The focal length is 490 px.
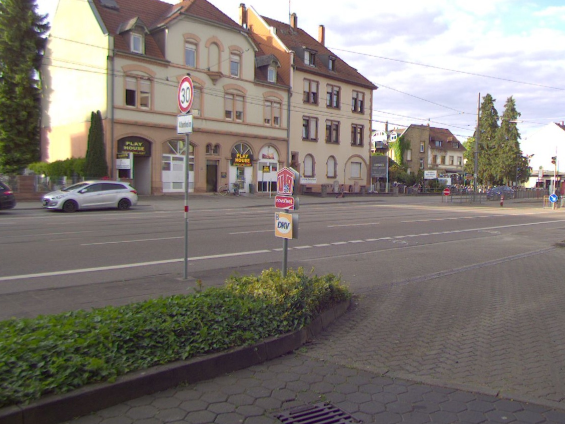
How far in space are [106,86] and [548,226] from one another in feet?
93.2

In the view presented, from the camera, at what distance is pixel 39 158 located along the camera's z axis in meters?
41.7

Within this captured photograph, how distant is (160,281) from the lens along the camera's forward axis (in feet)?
27.2

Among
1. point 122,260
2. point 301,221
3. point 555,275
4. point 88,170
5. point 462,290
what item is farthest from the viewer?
point 88,170

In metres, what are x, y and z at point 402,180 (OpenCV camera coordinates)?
(14.84, -3.70, 59.68)

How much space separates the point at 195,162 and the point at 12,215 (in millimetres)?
18787

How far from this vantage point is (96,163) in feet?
110

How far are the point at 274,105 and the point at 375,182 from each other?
2029 cm

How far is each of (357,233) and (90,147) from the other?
23310 millimetres

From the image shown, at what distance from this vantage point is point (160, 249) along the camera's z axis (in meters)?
12.1

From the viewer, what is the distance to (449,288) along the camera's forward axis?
770cm

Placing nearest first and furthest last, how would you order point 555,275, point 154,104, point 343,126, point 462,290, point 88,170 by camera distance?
1. point 462,290
2. point 555,275
3. point 88,170
4. point 154,104
5. point 343,126

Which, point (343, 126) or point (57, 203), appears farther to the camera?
point (343, 126)

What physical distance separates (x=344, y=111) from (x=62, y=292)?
44.8m

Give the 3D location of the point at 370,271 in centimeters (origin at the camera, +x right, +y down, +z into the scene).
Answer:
(172, 110, 943)

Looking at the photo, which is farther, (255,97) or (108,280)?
(255,97)

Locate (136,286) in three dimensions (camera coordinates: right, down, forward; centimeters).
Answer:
(-218, 109, 789)

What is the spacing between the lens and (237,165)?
138 ft

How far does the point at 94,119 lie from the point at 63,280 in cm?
2693

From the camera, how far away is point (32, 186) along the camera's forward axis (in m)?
28.9

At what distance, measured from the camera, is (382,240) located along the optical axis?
46.8 ft

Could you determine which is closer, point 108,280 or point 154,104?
point 108,280

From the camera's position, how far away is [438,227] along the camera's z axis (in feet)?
58.7
